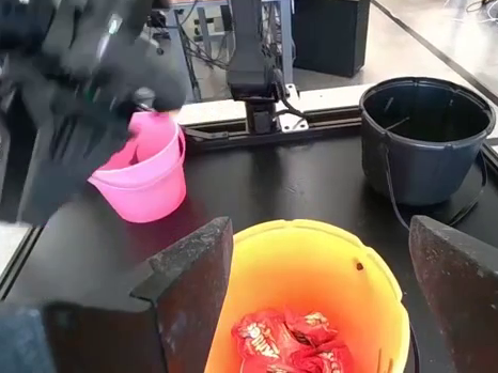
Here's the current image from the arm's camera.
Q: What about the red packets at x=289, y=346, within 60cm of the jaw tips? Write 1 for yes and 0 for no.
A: 1
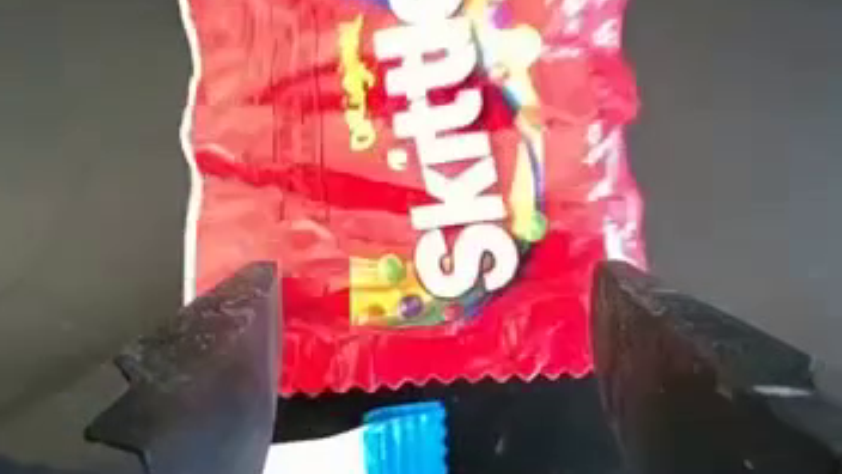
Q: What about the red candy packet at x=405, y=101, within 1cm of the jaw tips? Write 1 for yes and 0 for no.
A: 0
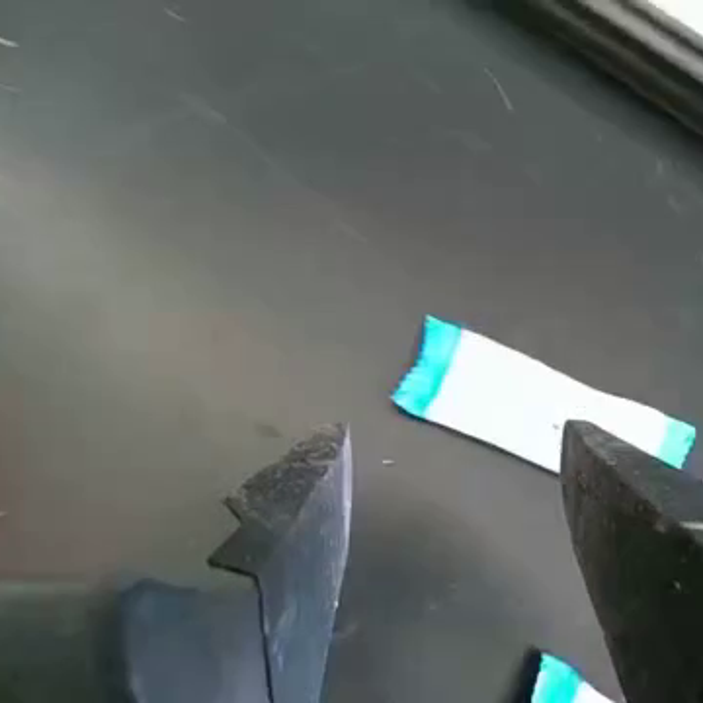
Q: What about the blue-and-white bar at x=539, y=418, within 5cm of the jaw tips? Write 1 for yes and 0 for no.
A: 0
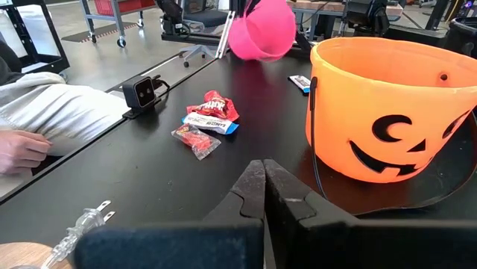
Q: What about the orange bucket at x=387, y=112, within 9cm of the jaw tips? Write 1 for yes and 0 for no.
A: 0
